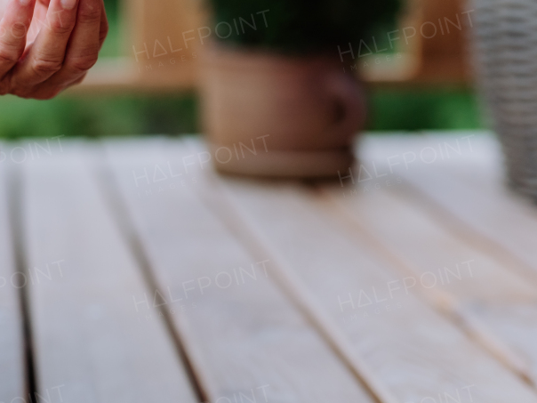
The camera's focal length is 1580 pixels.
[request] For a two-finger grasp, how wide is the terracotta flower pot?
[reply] ~19 centimetres
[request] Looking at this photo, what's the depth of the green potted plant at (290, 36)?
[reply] ~185 centimetres
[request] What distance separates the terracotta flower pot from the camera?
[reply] ~186 centimetres
